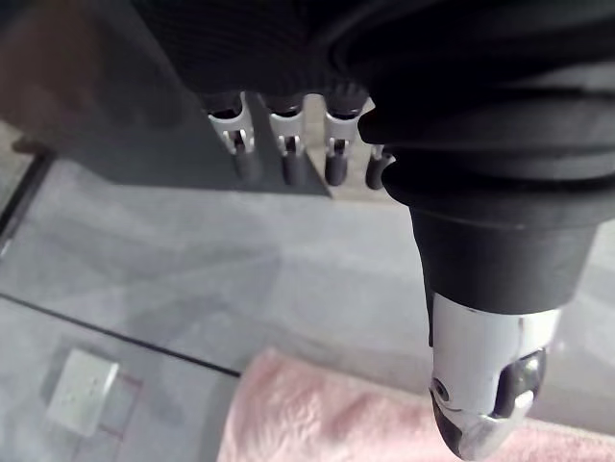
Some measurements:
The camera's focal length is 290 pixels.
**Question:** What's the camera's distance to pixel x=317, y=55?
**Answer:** 61 mm.

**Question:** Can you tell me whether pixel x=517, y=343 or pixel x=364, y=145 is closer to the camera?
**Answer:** Pixel x=517, y=343.

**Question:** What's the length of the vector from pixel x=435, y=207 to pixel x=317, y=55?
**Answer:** 40 mm.

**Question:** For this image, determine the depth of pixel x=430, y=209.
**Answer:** 63 mm.

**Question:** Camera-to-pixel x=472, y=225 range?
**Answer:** 63 mm.

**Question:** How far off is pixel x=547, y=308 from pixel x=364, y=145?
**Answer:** 207 mm.

